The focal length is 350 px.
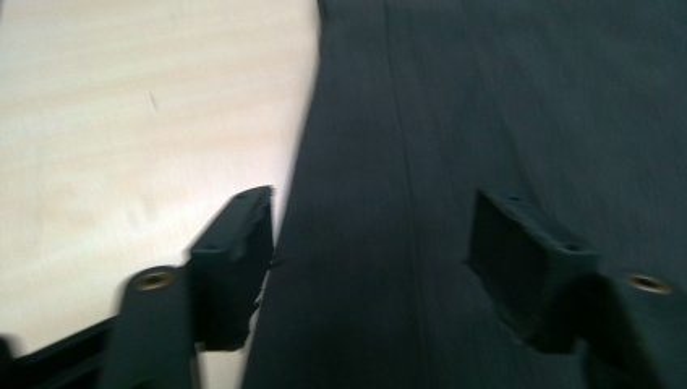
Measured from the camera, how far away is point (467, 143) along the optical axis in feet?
0.617

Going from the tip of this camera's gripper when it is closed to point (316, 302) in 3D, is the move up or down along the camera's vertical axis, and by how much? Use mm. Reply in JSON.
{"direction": "down", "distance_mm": 37}

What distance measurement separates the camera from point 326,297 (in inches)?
5.72

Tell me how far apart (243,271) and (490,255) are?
61 millimetres

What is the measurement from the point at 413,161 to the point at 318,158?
49 millimetres

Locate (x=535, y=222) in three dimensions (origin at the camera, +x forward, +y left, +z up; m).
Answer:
(0.079, -0.043, -0.006)

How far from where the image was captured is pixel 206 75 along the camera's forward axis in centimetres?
20.9

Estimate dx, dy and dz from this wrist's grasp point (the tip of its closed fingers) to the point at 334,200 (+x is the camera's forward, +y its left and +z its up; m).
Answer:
(0.054, 0.014, 0.005)

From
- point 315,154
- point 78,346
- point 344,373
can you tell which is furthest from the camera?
point 315,154

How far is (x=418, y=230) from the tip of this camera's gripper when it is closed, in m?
0.055

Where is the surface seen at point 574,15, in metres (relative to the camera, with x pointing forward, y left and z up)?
(0.242, -0.160, 0.125)

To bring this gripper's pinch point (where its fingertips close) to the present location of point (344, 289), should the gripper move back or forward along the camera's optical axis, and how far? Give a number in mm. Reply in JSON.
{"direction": "forward", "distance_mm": 34}

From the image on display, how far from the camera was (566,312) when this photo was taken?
71mm

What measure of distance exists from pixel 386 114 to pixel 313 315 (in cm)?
11.4

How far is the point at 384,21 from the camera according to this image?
232 mm

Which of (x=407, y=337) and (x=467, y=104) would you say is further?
(x=467, y=104)

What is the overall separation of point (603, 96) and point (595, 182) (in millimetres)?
65

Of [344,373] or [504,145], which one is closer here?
[344,373]

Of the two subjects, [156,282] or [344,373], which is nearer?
[156,282]

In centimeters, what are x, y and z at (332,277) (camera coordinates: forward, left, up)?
(14.9, 0.5, -3.5)

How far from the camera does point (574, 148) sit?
0.618ft

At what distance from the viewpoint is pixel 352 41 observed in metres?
0.224

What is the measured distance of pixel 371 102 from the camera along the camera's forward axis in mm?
200

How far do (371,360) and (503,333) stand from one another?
0.049m

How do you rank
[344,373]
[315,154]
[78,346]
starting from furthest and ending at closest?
[315,154]
[344,373]
[78,346]

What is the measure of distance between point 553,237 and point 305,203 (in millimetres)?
113

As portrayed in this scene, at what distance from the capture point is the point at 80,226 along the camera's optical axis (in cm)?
16.4
